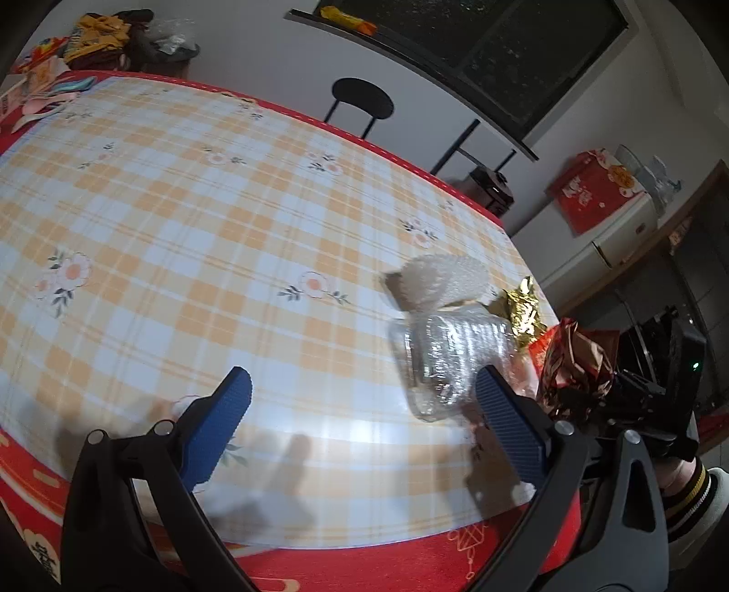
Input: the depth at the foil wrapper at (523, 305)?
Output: roughly 41.2 centimeters
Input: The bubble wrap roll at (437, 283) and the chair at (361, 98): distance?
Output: roughly 90.3 centimeters
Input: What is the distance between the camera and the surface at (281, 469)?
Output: roughly 16.5 centimeters
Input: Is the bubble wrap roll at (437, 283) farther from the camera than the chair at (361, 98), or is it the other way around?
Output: the chair
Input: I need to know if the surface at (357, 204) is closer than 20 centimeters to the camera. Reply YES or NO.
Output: NO
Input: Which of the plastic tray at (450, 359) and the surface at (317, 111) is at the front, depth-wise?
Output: the plastic tray at (450, 359)
